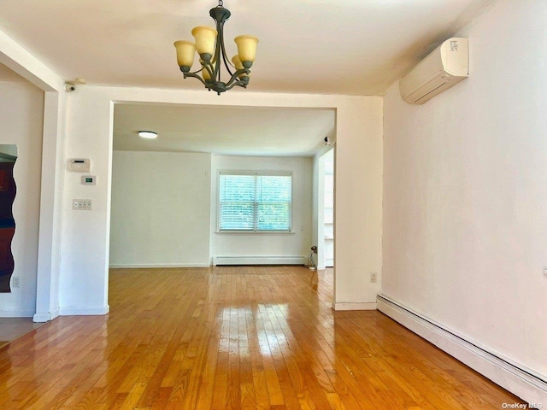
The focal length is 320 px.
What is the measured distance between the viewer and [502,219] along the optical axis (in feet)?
6.64

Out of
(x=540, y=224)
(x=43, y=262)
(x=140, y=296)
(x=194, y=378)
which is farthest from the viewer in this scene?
(x=140, y=296)

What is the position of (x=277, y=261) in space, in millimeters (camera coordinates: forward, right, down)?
(7457, 88, 1307)

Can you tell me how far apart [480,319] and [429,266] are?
0.68 meters

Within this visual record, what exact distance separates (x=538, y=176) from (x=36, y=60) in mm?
4013

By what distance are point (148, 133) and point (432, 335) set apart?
4829 mm

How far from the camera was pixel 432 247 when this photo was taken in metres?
2.79

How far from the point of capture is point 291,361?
7.73 ft

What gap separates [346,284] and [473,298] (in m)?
1.61

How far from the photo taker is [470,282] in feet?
7.54

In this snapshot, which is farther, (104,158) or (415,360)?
(104,158)

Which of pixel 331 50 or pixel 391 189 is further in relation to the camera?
pixel 391 189

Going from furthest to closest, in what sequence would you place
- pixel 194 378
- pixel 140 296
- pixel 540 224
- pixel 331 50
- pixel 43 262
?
pixel 140 296
pixel 43 262
pixel 331 50
pixel 194 378
pixel 540 224

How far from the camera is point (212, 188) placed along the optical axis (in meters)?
7.38

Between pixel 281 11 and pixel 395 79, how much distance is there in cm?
167

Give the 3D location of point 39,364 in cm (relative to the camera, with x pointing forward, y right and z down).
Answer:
(230, -166, 113)

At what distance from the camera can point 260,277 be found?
5996 mm

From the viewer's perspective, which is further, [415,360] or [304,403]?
[415,360]

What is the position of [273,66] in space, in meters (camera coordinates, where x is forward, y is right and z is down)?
(3.05, 0.00, -1.31)

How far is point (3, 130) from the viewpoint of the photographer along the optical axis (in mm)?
3492

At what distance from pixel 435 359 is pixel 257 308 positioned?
1.96 metres

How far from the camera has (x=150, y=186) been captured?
22.9 feet

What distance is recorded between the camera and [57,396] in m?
1.88
